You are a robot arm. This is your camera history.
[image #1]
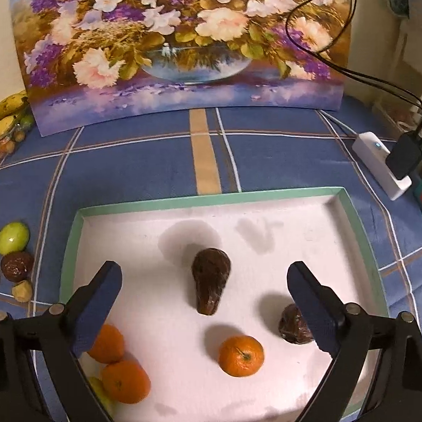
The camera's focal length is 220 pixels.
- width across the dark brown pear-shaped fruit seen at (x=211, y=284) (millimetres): 28
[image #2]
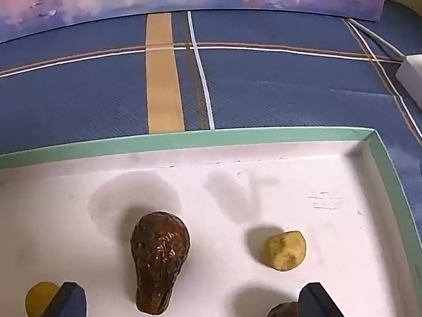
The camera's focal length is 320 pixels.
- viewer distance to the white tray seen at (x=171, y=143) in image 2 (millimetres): 203
